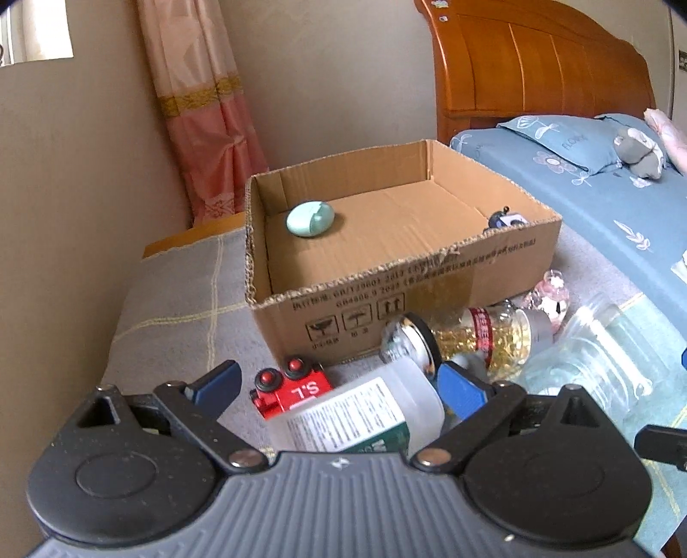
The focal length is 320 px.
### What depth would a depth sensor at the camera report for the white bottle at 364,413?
Its depth is about 0.141m.

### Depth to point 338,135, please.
1.110m, roughly.

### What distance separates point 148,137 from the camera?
Approximately 0.598m.

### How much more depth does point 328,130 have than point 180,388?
Close to 0.991m.

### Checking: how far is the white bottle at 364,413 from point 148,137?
They're about 0.774m apart.

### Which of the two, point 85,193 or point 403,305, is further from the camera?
Probably point 85,193.

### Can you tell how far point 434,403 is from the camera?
It's roughly 0.144m from the lens.

